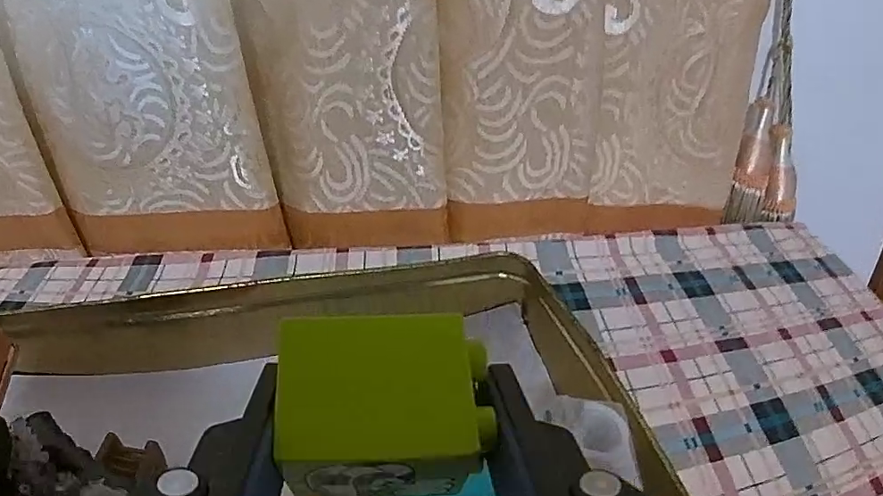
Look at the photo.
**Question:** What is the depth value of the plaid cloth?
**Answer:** 22 cm

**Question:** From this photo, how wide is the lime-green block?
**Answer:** 4 cm

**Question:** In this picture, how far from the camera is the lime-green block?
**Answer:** 10 cm

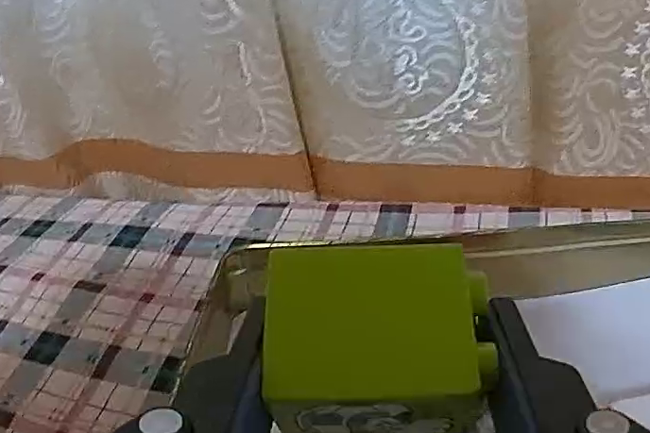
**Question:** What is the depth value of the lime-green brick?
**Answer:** 10 cm

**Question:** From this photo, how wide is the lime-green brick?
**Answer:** 4 cm

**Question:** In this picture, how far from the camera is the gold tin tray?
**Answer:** 28 cm

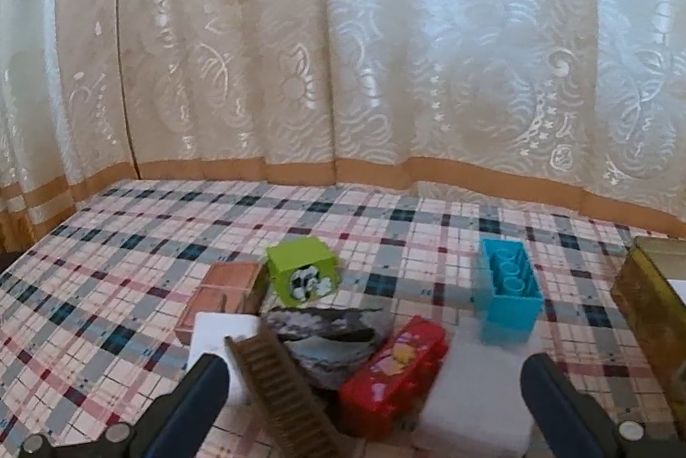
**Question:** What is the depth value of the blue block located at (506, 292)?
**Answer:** 19 cm

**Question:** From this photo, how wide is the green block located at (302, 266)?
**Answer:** 4 cm

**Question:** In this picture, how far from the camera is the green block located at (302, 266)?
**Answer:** 22 cm

